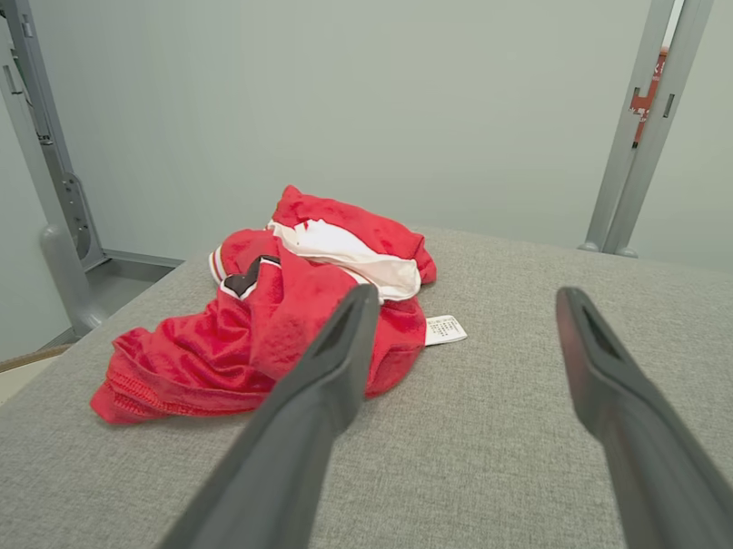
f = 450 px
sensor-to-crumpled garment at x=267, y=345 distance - 224 millimetres
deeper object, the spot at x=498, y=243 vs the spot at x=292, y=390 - the spot at x=498, y=243
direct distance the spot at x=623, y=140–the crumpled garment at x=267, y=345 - 649 millimetres
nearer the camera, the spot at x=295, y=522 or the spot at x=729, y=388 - the spot at x=295, y=522
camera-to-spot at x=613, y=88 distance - 597 millimetres
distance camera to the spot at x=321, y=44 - 691 millimetres
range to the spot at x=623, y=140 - 627 millimetres
